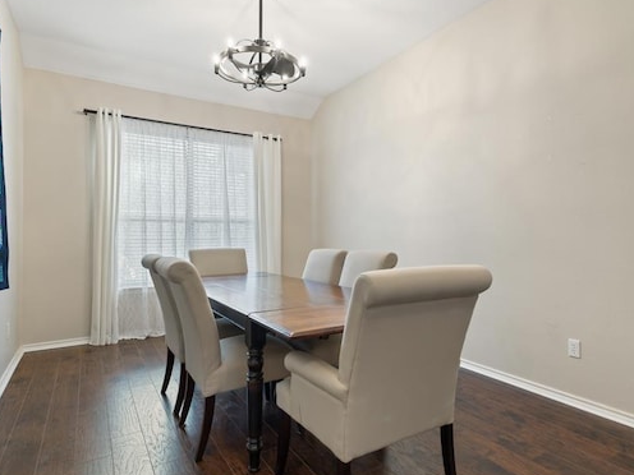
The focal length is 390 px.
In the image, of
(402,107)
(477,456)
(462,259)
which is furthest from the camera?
(402,107)

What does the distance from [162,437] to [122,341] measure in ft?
6.95

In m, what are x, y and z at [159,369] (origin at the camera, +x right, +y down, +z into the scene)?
(-1.22, 1.02, 3.08)

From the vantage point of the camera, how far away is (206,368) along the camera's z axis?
1.82m

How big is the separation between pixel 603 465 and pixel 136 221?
4.04 meters

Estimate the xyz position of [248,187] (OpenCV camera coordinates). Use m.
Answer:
(-0.80, -0.60, 4.64)

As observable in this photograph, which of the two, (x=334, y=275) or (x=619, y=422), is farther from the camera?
(x=334, y=275)

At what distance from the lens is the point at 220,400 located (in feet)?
8.29

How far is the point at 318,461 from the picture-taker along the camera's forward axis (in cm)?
181

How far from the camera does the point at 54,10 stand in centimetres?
304

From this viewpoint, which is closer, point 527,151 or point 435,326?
point 435,326

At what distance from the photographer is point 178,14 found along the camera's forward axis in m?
3.05

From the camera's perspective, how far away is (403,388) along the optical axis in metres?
1.38

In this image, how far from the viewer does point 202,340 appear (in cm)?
178

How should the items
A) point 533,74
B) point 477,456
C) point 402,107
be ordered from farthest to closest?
point 402,107 > point 533,74 > point 477,456

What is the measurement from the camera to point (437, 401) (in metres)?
1.49

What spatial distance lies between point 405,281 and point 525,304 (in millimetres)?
1865

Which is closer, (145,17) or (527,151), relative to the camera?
(527,151)

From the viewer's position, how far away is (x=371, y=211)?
4062mm

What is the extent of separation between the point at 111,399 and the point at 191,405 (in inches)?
22.3

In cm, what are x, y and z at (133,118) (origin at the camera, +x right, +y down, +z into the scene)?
(-184, -121, 399)

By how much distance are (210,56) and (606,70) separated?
10.6 ft

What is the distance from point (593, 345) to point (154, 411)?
263 centimetres
